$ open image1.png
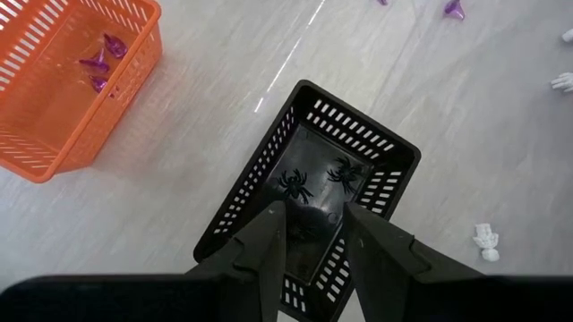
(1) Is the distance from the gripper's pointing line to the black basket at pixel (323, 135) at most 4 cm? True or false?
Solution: true
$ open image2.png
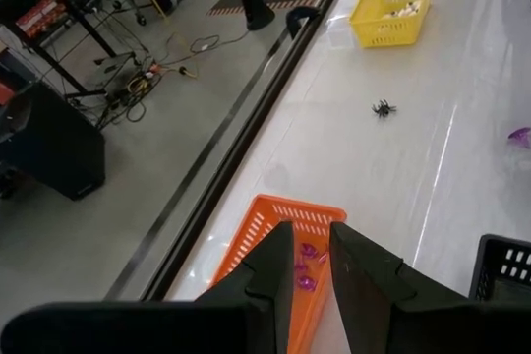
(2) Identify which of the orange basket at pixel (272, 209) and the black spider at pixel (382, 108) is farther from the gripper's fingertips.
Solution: the black spider
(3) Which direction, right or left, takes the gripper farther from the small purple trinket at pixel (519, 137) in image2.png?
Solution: left
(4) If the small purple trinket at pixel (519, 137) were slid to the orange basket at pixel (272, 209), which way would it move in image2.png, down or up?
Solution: down
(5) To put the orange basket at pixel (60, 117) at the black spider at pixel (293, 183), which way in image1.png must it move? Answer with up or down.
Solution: down
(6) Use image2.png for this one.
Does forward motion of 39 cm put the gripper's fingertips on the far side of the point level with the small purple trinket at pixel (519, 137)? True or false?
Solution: true
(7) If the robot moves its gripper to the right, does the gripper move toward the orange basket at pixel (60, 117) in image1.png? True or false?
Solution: false
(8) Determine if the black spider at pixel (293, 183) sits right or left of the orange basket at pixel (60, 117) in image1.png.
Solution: right
